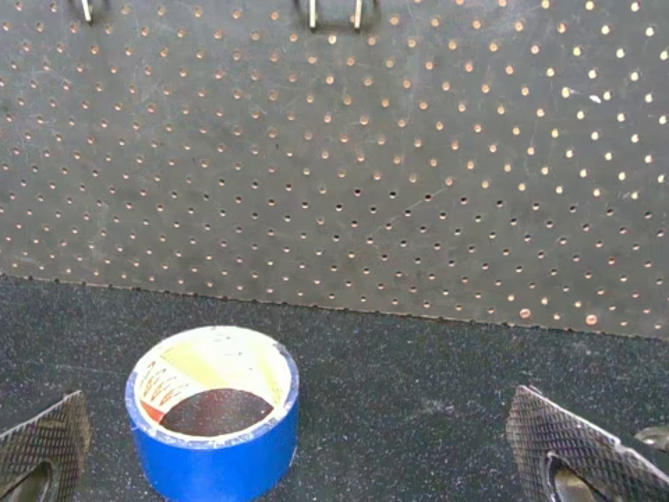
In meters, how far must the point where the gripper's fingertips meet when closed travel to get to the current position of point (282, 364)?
0.16

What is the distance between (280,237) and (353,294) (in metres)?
0.07

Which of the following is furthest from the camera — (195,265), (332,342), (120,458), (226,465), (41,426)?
(195,265)

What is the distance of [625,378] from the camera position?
325 millimetres

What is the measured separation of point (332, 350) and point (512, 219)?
0.524 feet

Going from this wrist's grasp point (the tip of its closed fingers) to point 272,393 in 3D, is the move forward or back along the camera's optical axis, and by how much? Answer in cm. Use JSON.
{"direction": "forward", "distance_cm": 18.0}

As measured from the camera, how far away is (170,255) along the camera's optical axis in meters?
0.38

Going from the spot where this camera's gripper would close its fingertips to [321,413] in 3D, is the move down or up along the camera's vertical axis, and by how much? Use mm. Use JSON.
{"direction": "down", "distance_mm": 68}

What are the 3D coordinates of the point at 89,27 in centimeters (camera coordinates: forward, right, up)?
(30.8, -17.2, 15.8)

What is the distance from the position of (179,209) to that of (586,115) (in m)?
0.30

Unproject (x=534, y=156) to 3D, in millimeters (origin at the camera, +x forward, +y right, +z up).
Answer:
(318, 134, 63)

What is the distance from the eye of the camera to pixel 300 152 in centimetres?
33.0

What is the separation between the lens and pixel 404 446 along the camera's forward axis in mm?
262

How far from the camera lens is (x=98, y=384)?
11.25 inches

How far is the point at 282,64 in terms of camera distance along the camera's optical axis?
306mm

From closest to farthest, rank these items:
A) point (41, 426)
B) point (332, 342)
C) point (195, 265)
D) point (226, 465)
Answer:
point (41, 426) → point (226, 465) → point (332, 342) → point (195, 265)

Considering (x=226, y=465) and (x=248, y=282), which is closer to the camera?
(x=226, y=465)

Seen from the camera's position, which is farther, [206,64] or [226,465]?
[206,64]

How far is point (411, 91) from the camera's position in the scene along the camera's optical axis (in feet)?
1.00

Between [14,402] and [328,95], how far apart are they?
282mm

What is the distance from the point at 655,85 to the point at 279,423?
0.983 ft

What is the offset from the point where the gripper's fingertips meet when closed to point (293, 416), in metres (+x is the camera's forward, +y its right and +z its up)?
(0.133, -0.014, -0.053)

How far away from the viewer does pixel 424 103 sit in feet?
1.01

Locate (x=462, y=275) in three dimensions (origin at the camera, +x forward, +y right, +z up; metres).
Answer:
(0.360, 0.097, -0.019)

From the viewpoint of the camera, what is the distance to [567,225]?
0.34 meters

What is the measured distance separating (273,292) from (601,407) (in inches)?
9.56

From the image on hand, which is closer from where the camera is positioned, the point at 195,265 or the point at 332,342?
the point at 332,342
